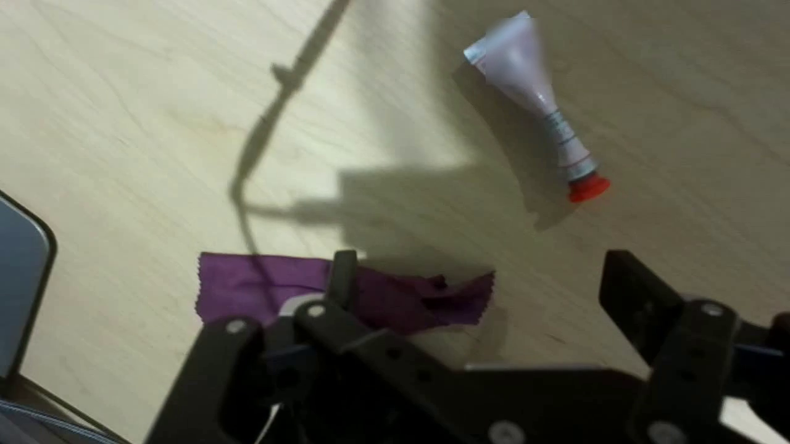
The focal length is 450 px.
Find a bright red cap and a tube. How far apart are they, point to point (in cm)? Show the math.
Bright red cap: pixel (588, 187), depth ≈ 19.1 cm
Tube: pixel (539, 98), depth ≈ 18.4 cm
Gap in the image plane ≈ 4.3 cm
Depth gap = 19.1 - 18.4 = 0.7 cm
Straight-line distance = √(gap in the image plane² + depth gap²) = √(4.3² + 0.7²) = 4.4 cm
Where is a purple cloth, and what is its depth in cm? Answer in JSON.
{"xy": [395, 303], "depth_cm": 23.3}
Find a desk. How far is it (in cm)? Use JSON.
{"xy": [153, 154], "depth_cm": 25.7}
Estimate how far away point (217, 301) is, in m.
0.281
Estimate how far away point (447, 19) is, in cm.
19.2
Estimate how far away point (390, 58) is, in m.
0.204
